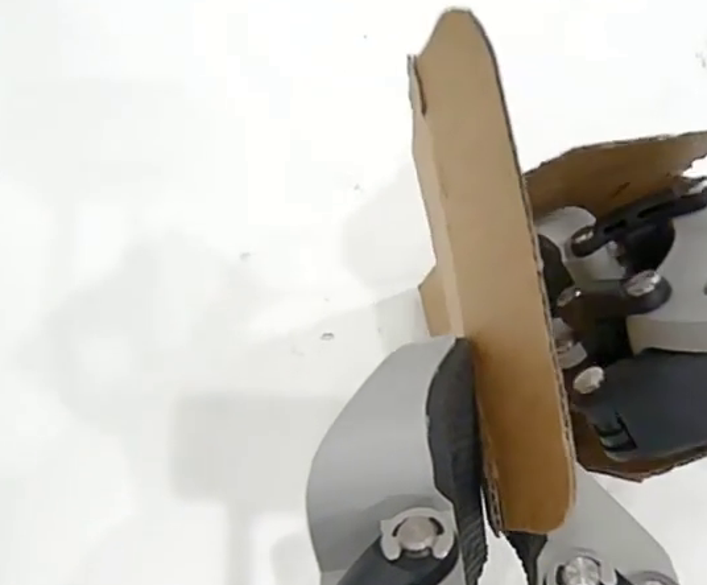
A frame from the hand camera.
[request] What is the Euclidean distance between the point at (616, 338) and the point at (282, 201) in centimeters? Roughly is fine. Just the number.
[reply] 16
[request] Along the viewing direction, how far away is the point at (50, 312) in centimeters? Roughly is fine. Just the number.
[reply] 24
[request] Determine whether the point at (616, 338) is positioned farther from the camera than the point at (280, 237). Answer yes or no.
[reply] no
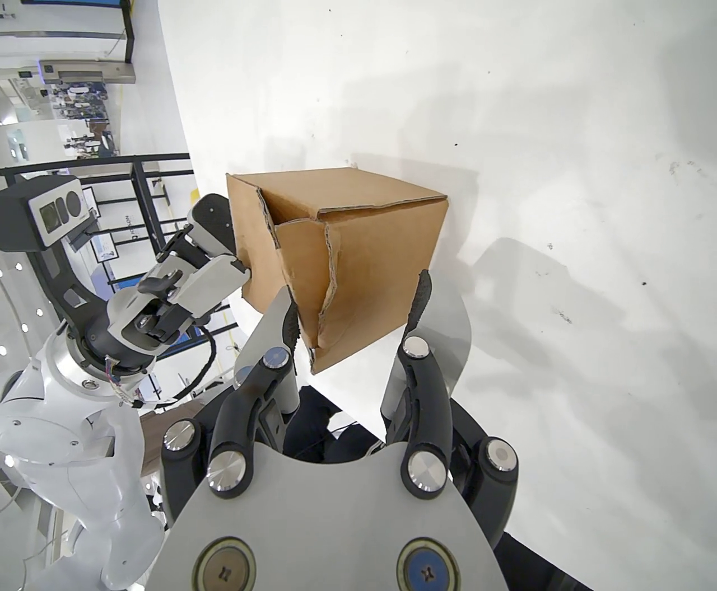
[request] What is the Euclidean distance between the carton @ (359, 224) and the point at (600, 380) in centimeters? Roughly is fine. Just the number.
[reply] 12
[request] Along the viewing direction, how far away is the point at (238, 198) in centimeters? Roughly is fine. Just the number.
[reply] 14
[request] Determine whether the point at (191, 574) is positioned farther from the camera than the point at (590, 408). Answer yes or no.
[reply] no
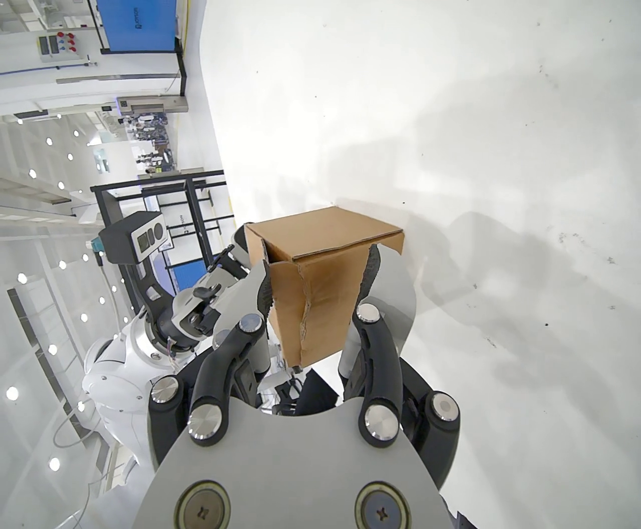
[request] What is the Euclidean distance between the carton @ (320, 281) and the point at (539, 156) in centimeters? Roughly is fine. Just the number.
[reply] 11
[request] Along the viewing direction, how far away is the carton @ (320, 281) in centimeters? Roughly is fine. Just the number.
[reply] 14
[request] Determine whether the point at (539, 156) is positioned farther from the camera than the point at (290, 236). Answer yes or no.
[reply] no
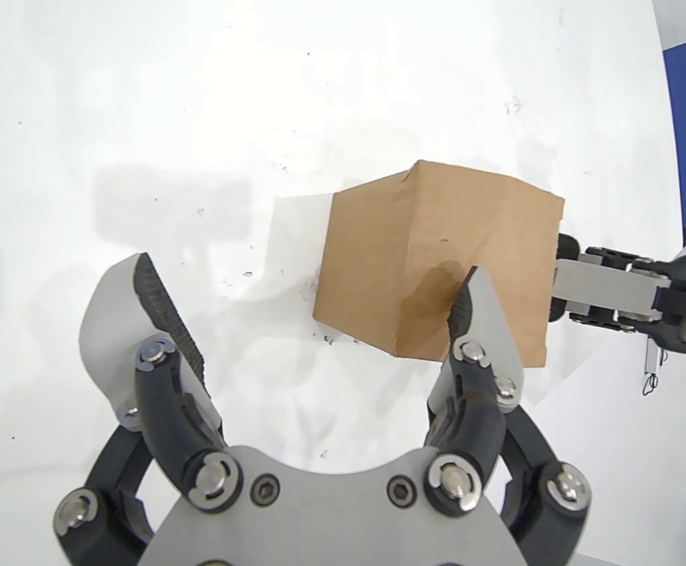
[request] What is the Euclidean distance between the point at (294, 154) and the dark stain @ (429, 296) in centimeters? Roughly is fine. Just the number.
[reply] 11
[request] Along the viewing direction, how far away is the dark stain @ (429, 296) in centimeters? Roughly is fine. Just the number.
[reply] 14
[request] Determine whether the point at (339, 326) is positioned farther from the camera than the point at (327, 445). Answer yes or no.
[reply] no
